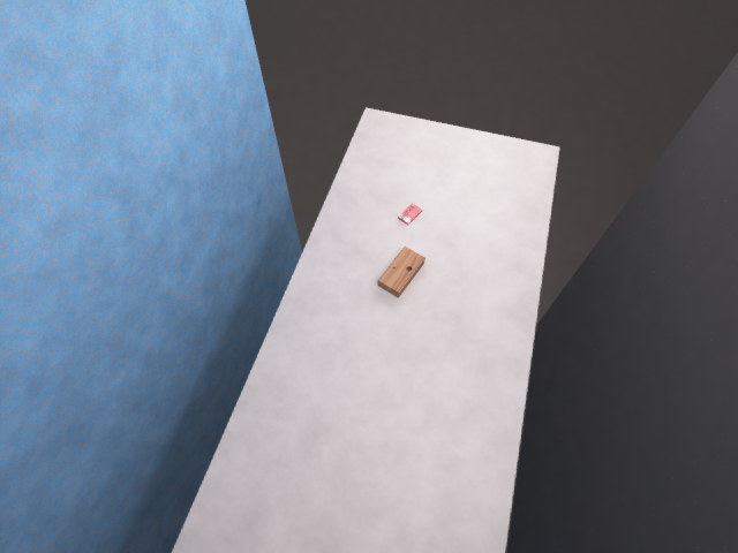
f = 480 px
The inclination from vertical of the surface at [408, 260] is 89 deg.
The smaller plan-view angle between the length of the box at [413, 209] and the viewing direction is 42 deg.
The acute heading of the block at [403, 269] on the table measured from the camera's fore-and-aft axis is 35 deg.
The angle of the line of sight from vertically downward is 30 deg.
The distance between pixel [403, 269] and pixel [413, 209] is 17.0 cm.
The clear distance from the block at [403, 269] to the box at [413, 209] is 7.1 cm.
